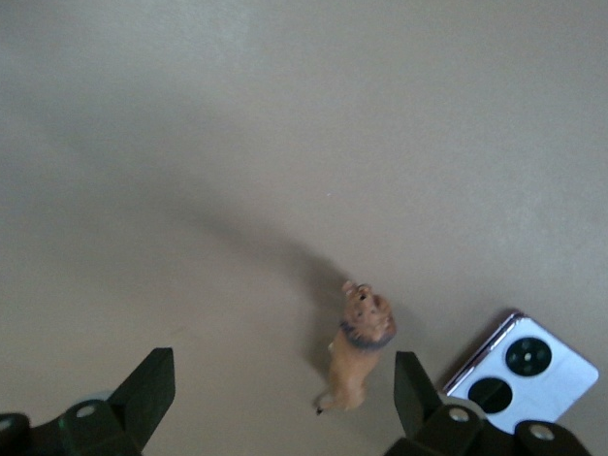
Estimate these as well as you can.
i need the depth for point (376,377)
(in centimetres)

28.8 centimetres

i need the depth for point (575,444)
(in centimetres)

9.1 centimetres

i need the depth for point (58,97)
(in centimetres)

27.7 centimetres

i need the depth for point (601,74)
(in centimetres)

23.8 centimetres

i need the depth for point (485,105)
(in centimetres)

24.8 centimetres

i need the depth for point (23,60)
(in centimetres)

27.5 centimetres

